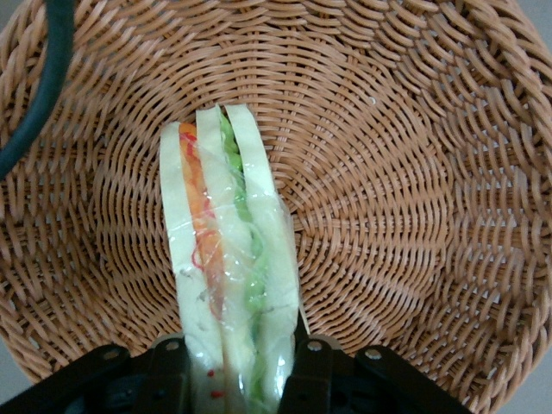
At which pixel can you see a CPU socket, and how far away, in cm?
no CPU socket in this image
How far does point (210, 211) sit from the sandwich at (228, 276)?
approx. 2.6 cm
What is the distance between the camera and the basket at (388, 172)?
approx. 18.4 cm
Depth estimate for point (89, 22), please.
approx. 14.9 cm
